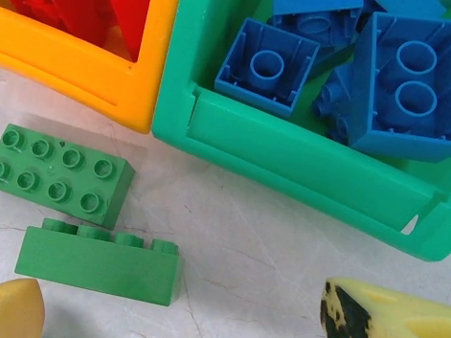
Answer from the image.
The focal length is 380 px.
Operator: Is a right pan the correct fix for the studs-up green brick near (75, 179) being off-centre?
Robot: no
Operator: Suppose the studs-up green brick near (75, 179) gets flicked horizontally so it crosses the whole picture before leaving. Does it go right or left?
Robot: right
